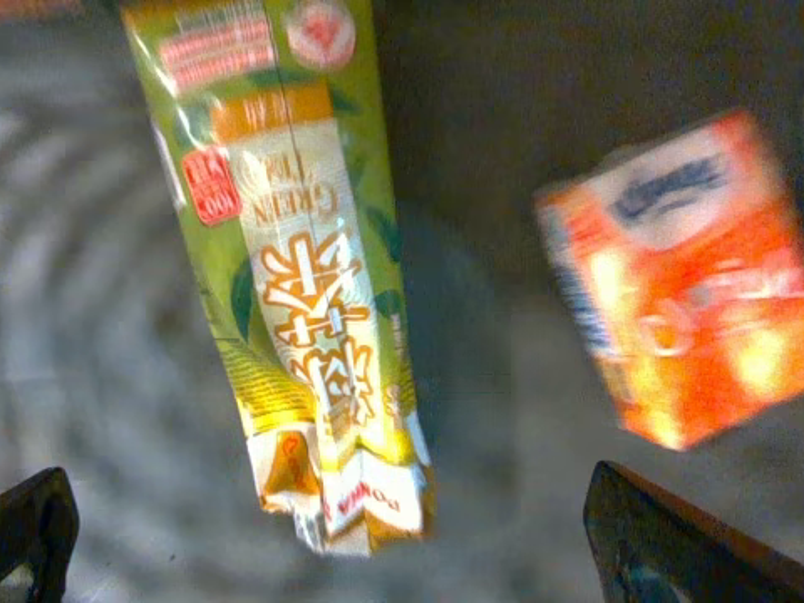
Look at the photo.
<question>Which of the green packet at 257,67 or the orange packet at 674,242 does not have the other one to its left, from the camera's view?</question>
<answer>The green packet.</answer>
<question>Cutting away the image from the top down, is the orange packet at 674,242 gone before the green packet at 257,67?</question>
<answer>No.</answer>
<question>Does a tool sliding straight from the orange packet at 674,242 to the green packet at 257,67 move toward the image's left edge?</question>
<answer>Yes.</answer>
